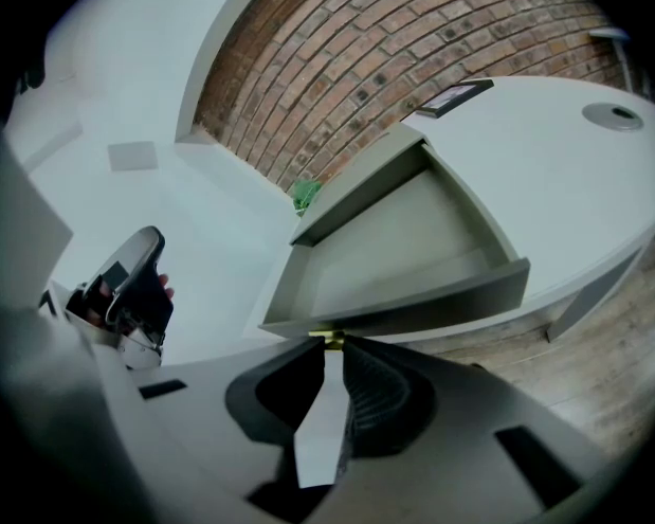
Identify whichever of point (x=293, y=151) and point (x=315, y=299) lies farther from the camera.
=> point (x=293, y=151)
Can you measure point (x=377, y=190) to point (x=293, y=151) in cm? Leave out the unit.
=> 55.3
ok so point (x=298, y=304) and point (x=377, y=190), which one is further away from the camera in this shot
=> point (x=298, y=304)
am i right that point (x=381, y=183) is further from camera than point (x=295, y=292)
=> Nope
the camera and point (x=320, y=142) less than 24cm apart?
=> Nope
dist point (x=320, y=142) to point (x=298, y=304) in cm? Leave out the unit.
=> 57.8
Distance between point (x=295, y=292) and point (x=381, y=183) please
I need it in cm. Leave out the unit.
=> 18.7
